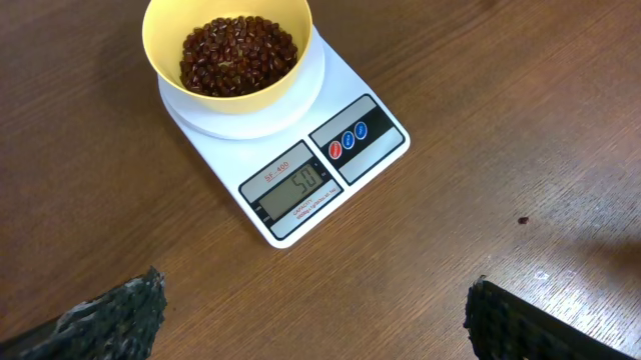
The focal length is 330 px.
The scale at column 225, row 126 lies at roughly 0.262 m from the camera.
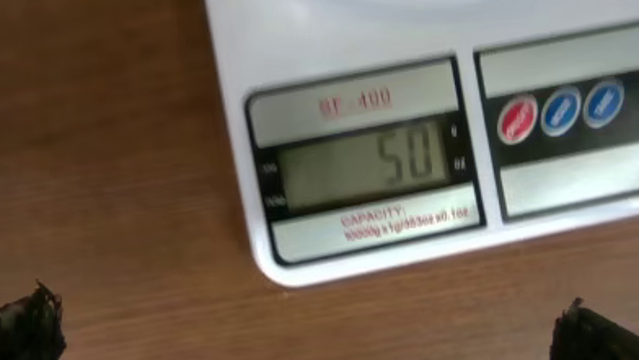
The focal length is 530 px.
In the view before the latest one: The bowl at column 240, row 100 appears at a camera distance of 0.218 m.
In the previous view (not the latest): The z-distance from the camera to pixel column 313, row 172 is 0.272 m.
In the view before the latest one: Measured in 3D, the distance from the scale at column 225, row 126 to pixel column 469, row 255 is 0.231 m.
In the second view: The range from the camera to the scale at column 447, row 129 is 0.167 m.
